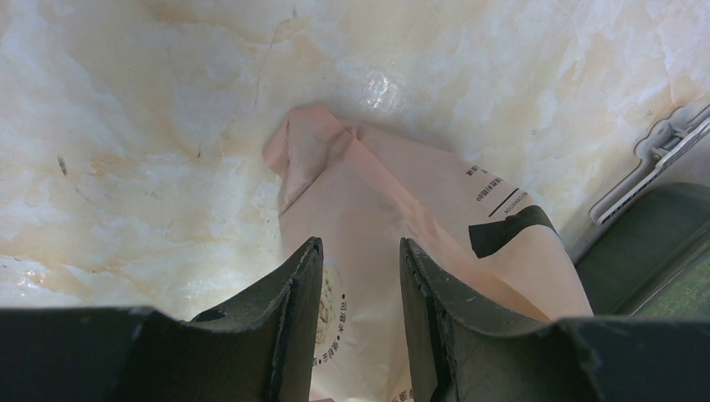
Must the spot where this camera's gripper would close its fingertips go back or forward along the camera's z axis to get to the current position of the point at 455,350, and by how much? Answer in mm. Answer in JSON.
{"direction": "back", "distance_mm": 85}

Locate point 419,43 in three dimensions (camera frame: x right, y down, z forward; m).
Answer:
(0.029, -0.078, 0.180)

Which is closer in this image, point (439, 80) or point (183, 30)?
point (183, 30)

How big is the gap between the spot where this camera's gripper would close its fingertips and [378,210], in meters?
0.023

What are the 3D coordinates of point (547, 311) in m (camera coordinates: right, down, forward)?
(0.073, 0.043, 0.139)

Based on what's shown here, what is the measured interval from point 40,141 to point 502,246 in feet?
0.666

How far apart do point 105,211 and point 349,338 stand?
13.2 cm

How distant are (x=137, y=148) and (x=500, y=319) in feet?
0.545

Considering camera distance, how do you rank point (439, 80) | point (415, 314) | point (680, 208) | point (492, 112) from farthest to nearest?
1. point (680, 208)
2. point (492, 112)
3. point (439, 80)
4. point (415, 314)

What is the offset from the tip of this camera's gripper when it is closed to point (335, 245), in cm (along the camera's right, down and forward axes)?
(-1.2, 0.2, 2.1)

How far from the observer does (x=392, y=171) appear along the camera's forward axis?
0.608ft

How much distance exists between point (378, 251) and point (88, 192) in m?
0.137

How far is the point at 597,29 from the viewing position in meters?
0.208

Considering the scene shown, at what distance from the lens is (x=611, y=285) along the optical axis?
0.937 ft

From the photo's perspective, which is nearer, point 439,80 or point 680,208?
point 439,80

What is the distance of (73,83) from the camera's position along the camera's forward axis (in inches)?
5.67

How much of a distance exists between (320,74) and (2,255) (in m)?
0.172

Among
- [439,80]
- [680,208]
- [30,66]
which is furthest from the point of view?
[680,208]

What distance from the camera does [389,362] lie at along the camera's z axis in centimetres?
15.5

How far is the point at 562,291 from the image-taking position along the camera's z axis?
145 mm

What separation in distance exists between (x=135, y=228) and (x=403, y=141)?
14.5 centimetres

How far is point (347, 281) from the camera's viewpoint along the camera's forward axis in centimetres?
16.5

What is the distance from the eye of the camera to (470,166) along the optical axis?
0.196 metres

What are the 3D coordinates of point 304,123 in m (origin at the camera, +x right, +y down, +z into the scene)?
(-0.028, -0.038, 0.177)

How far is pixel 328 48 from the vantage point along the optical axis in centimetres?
16.8

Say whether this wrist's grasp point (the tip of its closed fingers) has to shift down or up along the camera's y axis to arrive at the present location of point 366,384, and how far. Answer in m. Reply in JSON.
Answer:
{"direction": "down", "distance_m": 0.061}

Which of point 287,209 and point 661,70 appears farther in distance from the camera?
point 661,70
